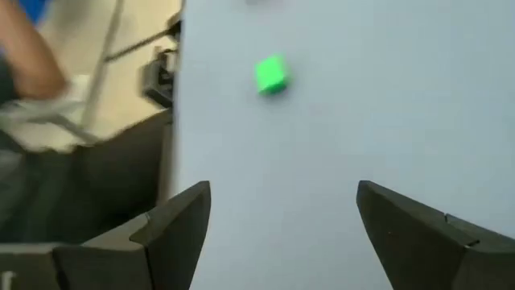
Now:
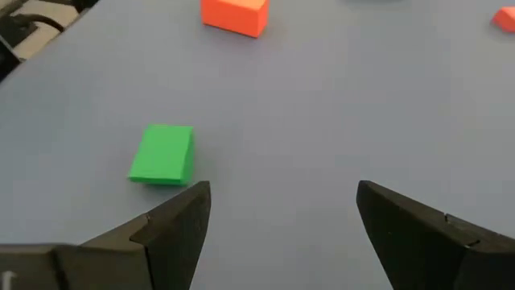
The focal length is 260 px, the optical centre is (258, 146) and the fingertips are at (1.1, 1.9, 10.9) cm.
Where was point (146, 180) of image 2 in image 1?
[265, 89]
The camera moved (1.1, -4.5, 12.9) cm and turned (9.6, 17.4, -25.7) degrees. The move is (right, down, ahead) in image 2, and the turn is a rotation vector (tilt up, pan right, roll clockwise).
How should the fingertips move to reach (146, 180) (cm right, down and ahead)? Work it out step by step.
Same point in image 1: (265, 89)
Lens distortion: small
Without the rotation = (265, 89) rotated by (-9.6, -17.4, 25.7) degrees = (202, 122)
Shift in y = 122 - 180 = -58 px
Pixels from centre = 122 - 146 = -24 px
Depth = (focal length · move down - pixels from centre · move ahead) / shift = (260 · (-4.5) - (-24) · 12.9) / (-58) = (-1170 - (-309.6)) / (-58) = -860.4 / (-58) = 14.8 cm
Right of the camera = (x - centre x) · depth / focal length = (146 - 258) · 14.8 / 260 = -6.4 cm
Down from the camera = (y - centre y) · depth / focal length = (180 - 146) · 14.8 / 260 = 1.9 cm
From the fingertips = (right, down, depth) - fingertips = (-6.4, 1.9, 14.8) - (1.1, 1.9, 10.9) = (-7.5, 0.0, 3.9) cm
Would the fingertips close on that exact spot? no
